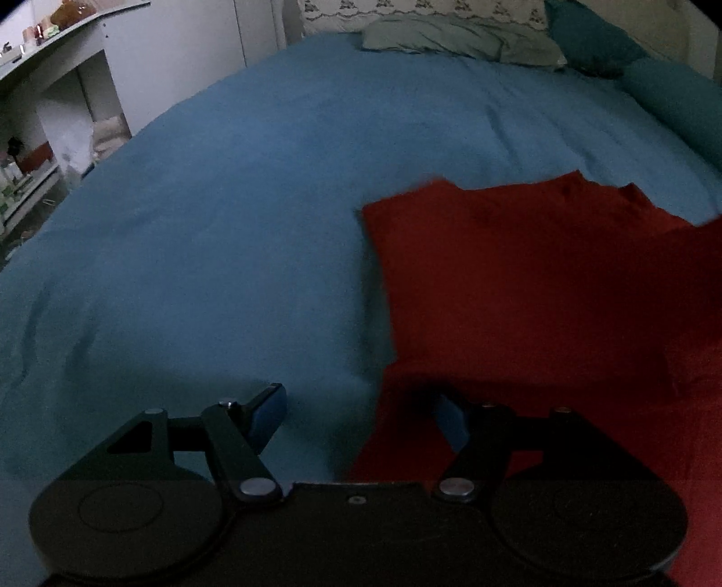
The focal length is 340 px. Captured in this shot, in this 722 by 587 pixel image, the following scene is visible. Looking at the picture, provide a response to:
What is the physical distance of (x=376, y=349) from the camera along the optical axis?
18.3 cm

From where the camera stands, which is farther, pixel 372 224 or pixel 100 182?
pixel 100 182

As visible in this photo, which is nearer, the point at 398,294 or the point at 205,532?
the point at 205,532

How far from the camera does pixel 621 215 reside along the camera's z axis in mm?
244

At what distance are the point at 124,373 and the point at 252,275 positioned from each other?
0.368ft

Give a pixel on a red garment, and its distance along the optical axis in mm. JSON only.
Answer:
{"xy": [533, 289], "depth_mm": 196}

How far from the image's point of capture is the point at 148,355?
183 mm

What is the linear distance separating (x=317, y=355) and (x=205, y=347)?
2.76 inches

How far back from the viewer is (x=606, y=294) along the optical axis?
0.191m

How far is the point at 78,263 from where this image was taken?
24.4 cm

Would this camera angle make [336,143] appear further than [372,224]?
Yes

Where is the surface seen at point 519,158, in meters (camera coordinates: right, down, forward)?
(0.171, -0.169, 0.315)

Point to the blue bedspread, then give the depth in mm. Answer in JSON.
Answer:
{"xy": [225, 235], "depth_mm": 248}

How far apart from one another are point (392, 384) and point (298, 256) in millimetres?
117

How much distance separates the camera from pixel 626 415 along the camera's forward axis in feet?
0.470

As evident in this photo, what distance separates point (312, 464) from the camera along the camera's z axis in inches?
5.77

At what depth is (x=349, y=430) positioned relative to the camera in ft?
0.509

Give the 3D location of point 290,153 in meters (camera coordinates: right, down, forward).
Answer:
(-0.079, -0.170, 0.327)

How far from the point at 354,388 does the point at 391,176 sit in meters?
0.203
